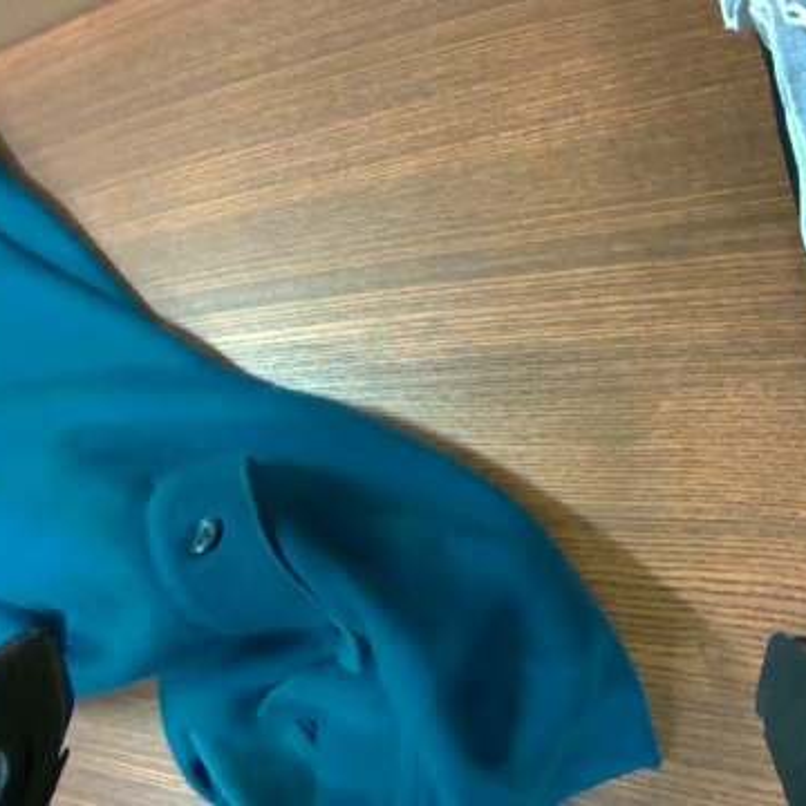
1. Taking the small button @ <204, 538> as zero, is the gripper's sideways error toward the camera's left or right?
Right
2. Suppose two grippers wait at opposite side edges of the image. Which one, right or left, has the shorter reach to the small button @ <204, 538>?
Left
